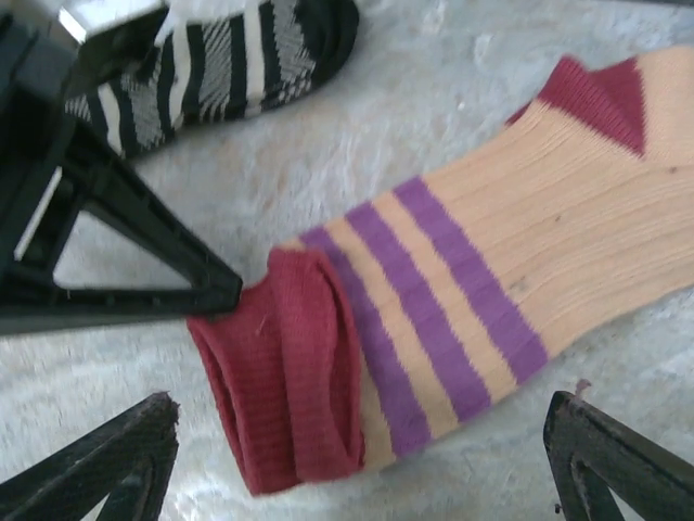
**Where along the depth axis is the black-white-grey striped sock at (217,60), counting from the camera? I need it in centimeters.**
roughly 24.6 cm

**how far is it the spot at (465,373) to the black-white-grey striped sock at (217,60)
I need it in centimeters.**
roughly 22.0 cm

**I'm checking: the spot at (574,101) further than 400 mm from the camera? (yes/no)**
no

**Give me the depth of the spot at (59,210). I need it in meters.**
roughly 0.119 m

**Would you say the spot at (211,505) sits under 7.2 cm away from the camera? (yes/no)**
no

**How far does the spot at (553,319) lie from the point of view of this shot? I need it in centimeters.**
roughly 14.1 cm

